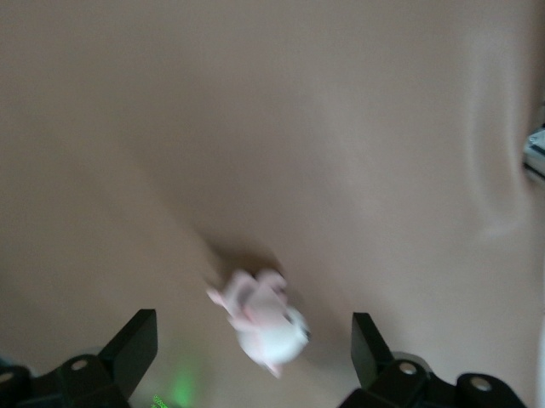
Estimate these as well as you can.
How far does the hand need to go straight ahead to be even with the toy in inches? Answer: 14.7 inches
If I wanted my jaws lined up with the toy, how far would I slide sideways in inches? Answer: right 0.3 inches
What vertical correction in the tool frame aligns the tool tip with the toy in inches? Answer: down 7.3 inches
